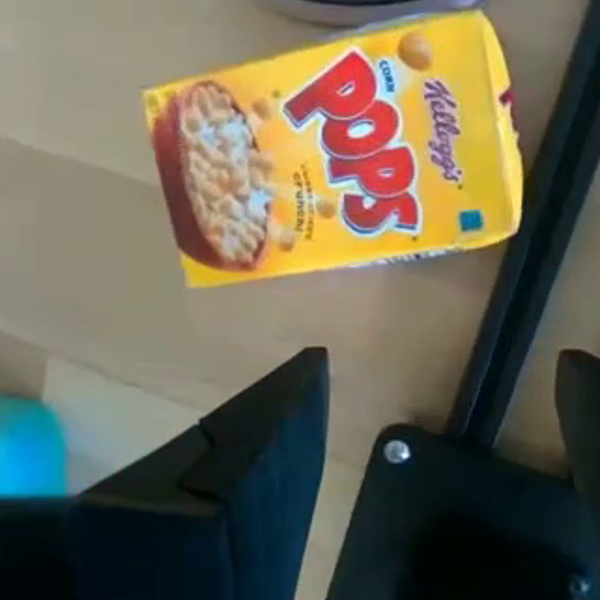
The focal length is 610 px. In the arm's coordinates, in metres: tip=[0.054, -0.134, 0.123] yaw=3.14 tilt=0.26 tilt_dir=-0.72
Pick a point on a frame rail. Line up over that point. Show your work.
Frame rail: at (556, 260)
Where the gripper would land: (485, 254)
Gap right in the picture ≈ 0.026 m
Gap up in the picture ≈ 0.000 m
Picture right, in the arm's axes = (cos(yaw), sin(yaw)) = (cos(3.14), sin(3.14)) = (-1.000, 0.002)
Picture up, in the arm's axes = (-sin(yaw), cos(yaw)) = (-0.002, -1.000)
Move = gap right · picture right + gap up · picture up = 0.026 · (-1.000, 0.002) + 0.000 · (-0.002, -1.000) = (-0.026, 0.000) m
New position = tip + move = (0.054, -0.134) + (-0.026, 0.000) = (0.028, -0.134) m
Length of the move = √((-0.026)² + 0.000²) = 0.026 m
Lined up to begin with (within 0.02 m)? 0.026 ≥ 0.02, so no
